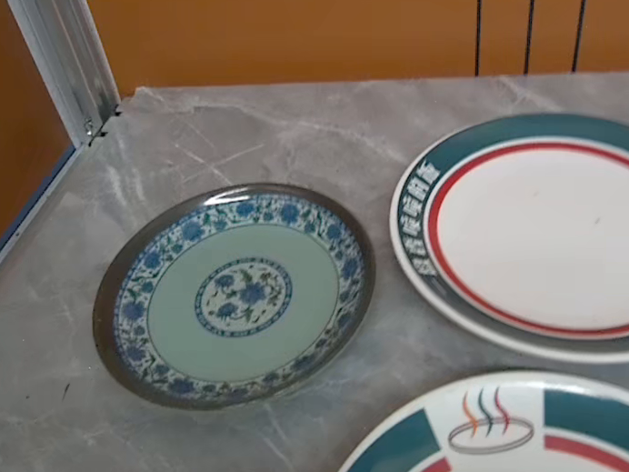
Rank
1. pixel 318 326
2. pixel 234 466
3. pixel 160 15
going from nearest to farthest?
pixel 234 466 → pixel 318 326 → pixel 160 15

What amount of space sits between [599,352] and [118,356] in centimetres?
22.7

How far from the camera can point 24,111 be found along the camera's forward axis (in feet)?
1.546

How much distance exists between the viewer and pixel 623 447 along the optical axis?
242 mm

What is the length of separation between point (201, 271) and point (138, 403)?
0.081 metres

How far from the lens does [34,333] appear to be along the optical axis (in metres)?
0.347

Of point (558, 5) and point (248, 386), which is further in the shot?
point (558, 5)

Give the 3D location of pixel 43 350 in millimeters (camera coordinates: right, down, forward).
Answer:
(-148, 58, 337)

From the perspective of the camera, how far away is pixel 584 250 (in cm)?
32.6

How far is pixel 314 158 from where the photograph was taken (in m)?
0.425

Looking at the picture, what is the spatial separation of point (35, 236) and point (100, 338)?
138mm

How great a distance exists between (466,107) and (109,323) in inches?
11.03

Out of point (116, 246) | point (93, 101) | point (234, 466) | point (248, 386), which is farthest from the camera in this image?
point (93, 101)

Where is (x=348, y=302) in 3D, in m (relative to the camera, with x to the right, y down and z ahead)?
(0.017, 0.032, 0.319)

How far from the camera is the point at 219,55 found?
516 mm

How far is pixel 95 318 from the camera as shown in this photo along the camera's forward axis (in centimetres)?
32.0

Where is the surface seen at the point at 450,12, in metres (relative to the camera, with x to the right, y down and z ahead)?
(0.103, -0.160, 0.459)

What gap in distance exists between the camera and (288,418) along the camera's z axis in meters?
0.286

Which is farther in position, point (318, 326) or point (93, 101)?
point (93, 101)

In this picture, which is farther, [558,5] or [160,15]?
[160,15]

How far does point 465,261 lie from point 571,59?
227mm

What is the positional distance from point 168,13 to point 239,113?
104 millimetres

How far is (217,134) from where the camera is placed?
0.462m
